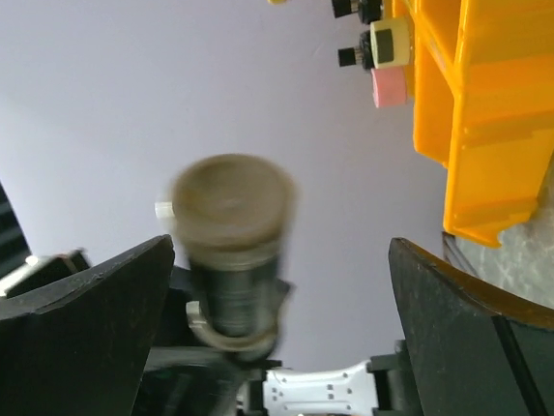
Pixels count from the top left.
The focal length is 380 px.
(1) Is the spot at pixel (71,279) at a shallower depth than the spot at pixel (366,260)? Answer in JSON.
Solution: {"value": true}
(2) Can you see whether the spot at pixel (119,403) or the spot at pixel (296,343) is farther from the camera? Answer in JSON.
Solution: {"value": "spot at pixel (296,343)"}
(3) What depth does the camera see the spot at pixel (96,323) at in centimeters? Answer in JSON.
Solution: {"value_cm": 9.7}
(4) What depth does the camera see the spot at pixel (117,27) at in centimeters? Answer in JSON.
Solution: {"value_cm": 63.5}
(5) Is the spot at pixel (156,190) nearer than 200 centimeters to the camera or not? Answer in JSON.
Solution: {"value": true}
(6) The spot at pixel (366,260) from the spot at pixel (296,343), distance in centimeters? Answer in JSON.
Solution: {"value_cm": 23.6}
(7) What distance separates the spot at pixel (96,323) from the spot at pixel (156,190) in centimeters? Answer in JSON.
Solution: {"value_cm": 65.1}
